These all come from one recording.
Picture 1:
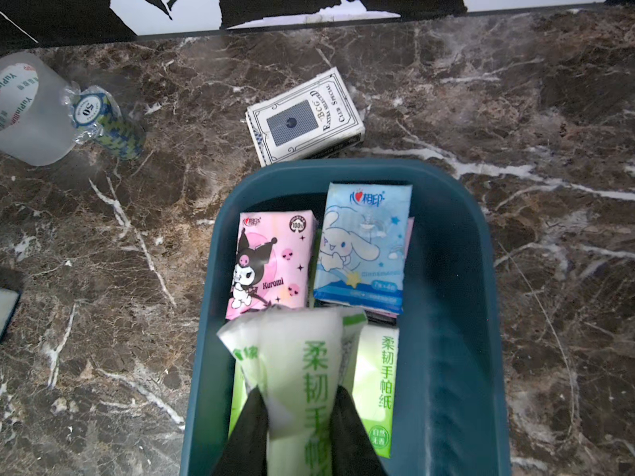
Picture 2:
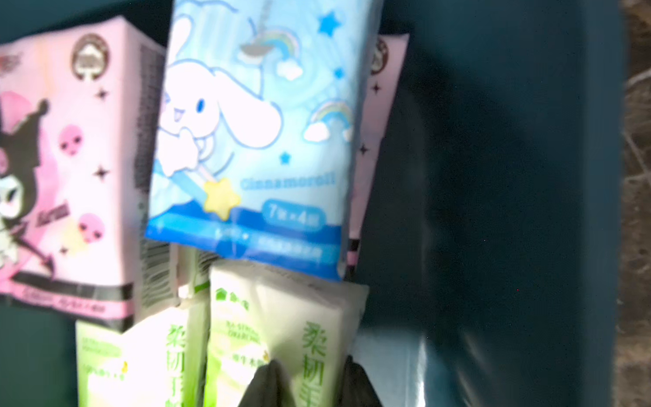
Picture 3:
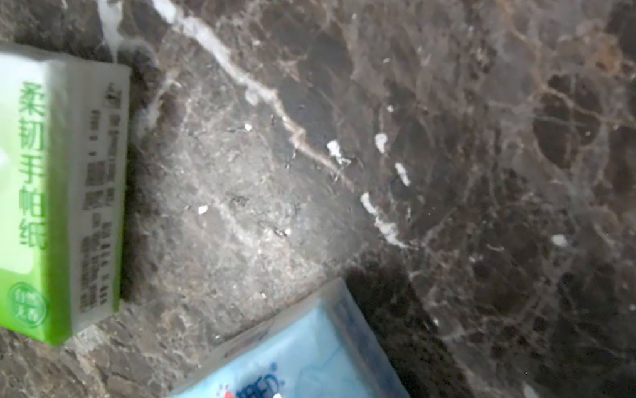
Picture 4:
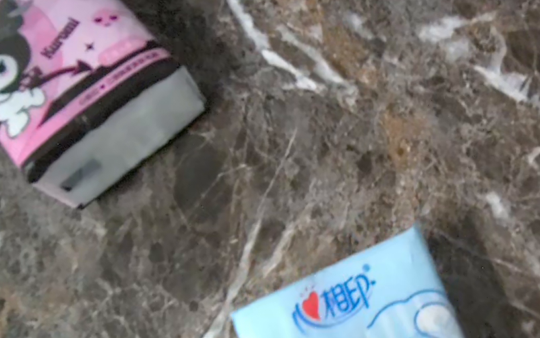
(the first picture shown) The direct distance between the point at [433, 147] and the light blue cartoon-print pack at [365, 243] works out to 5.1 in.
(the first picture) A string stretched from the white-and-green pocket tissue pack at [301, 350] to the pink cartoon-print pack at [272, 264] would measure 3.6 in.
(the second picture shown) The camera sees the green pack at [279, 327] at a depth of 3.3 in.
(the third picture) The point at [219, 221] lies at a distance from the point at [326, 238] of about 1.4 in.
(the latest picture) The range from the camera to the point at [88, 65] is 6.2 in.
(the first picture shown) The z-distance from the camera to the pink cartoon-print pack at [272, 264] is 6.6 in.
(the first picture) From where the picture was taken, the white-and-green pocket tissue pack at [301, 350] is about 3.2 in away.
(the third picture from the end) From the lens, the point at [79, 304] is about 2.9 in away.
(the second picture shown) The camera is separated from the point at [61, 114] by 2.8 in.
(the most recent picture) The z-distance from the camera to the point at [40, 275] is 6.8 in.
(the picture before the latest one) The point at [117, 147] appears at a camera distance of 5.2 in.
